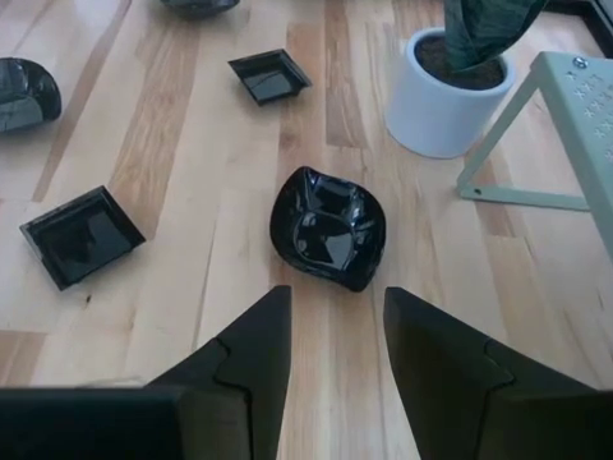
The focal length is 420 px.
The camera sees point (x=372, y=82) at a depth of 44 cm.
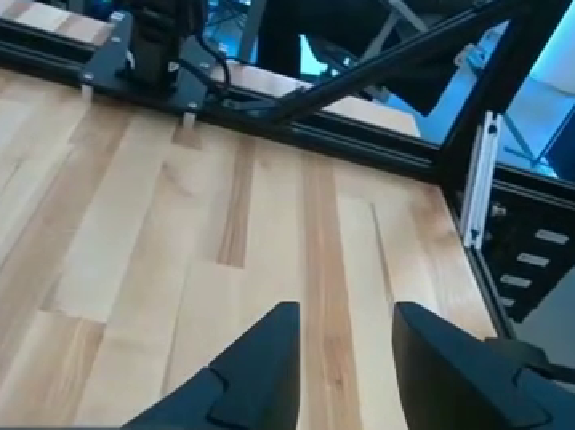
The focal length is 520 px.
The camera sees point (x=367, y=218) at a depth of 53 cm.
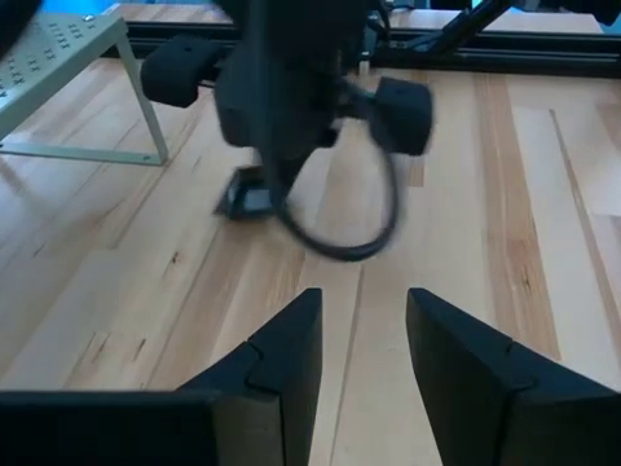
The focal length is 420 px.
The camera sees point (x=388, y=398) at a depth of 25 cm.
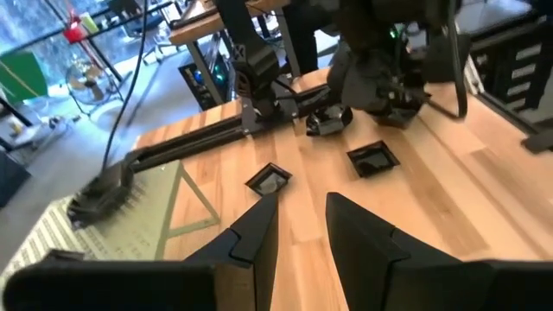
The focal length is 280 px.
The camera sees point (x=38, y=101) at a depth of 399 cm.
